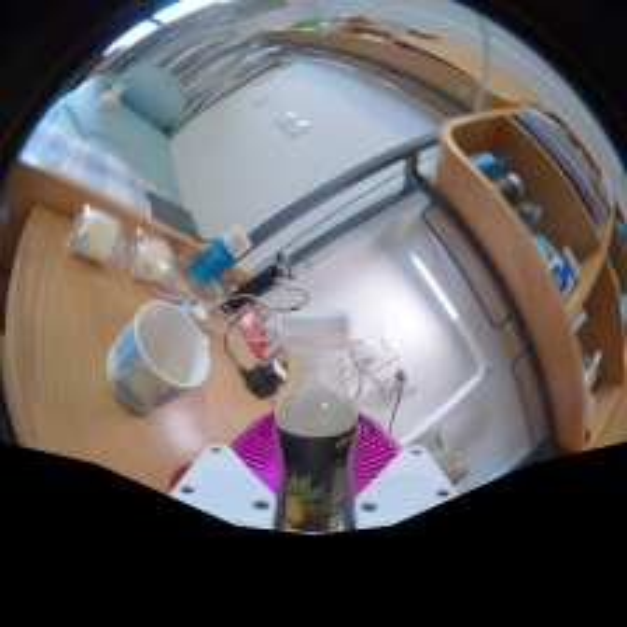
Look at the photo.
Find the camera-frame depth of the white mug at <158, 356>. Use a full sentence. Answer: In this image, the depth of the white mug at <158, 356> is roughly 0.213m.
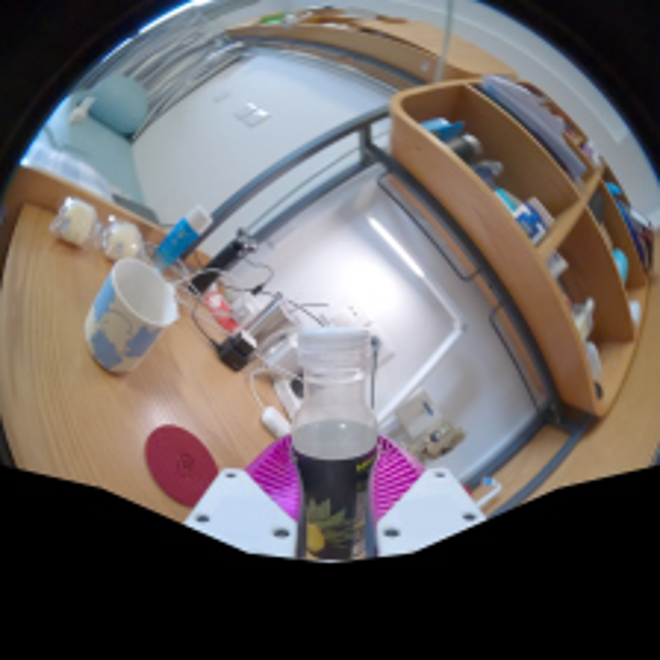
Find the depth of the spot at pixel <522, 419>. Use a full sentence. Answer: In this image, the depth of the spot at pixel <522, 419> is roughly 0.556m.
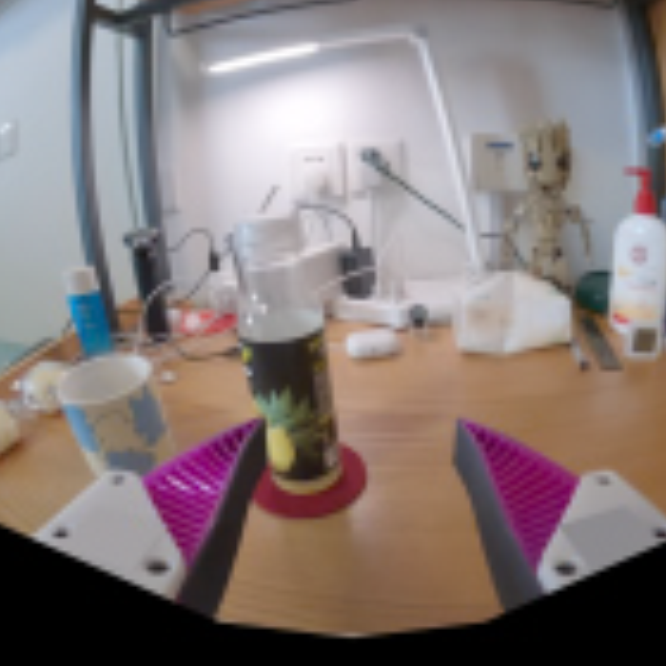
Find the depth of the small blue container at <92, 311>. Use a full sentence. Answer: In this image, the depth of the small blue container at <92, 311> is roughly 0.454m.
